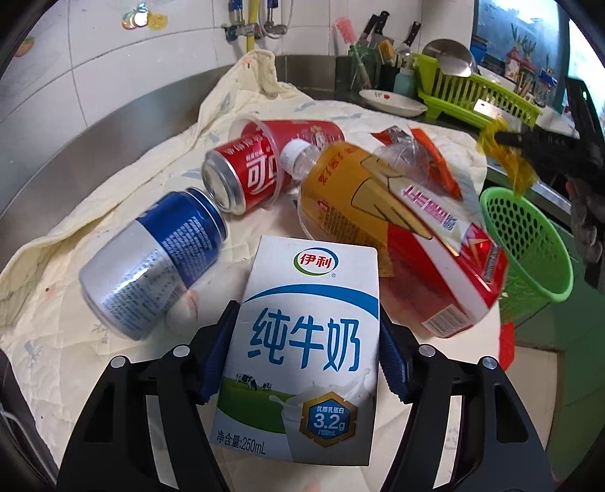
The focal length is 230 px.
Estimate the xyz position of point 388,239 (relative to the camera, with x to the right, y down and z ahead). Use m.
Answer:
(0.046, -0.003, 0.121)

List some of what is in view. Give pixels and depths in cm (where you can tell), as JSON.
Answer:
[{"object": "blue-and-silver can", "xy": [151, 261], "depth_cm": 11.6}, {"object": "red cup", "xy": [303, 131], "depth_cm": 20.3}, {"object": "red cola can", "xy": [246, 174], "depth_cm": 17.2}, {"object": "orange tea bottle", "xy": [390, 227], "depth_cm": 12.0}, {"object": "white milk carton", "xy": [303, 341], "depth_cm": 9.0}, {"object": "cream quilted cloth", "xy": [49, 329]}]

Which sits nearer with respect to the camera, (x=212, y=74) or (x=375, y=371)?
(x=375, y=371)

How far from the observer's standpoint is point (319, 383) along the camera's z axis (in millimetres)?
78

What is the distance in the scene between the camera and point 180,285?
14.7 centimetres

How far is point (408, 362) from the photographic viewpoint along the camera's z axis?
70 millimetres

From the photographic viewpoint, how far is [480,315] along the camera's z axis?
94 mm

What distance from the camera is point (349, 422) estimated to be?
0.068 metres

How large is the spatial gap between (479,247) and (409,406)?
0.107m

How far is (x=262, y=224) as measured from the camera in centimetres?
21.2

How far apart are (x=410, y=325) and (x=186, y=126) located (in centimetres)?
47.2

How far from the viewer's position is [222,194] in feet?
0.604

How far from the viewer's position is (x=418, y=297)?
0.407ft

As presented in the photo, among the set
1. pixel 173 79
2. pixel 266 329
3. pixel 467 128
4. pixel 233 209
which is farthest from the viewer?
pixel 467 128

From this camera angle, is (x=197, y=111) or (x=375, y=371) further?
(x=197, y=111)

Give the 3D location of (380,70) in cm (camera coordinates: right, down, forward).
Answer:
(25.9, -59.0, 59.7)

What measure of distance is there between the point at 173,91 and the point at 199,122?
97 millimetres

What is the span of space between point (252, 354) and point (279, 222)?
143 mm
